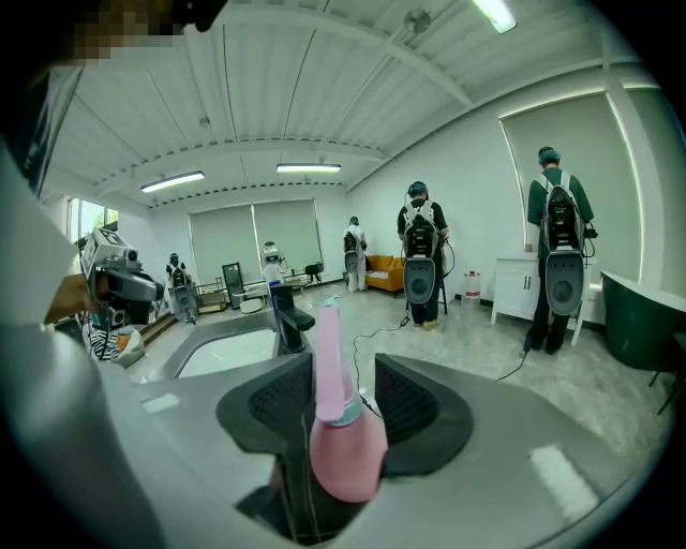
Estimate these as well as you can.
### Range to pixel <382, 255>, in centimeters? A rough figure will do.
408 centimeters

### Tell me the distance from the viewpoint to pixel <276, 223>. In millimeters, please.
4318 millimeters

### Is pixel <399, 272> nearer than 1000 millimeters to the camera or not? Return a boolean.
false

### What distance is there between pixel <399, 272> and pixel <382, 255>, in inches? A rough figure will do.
47 inches

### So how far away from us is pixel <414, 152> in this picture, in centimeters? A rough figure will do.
253 centimeters

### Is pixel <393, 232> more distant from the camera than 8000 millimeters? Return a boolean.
false

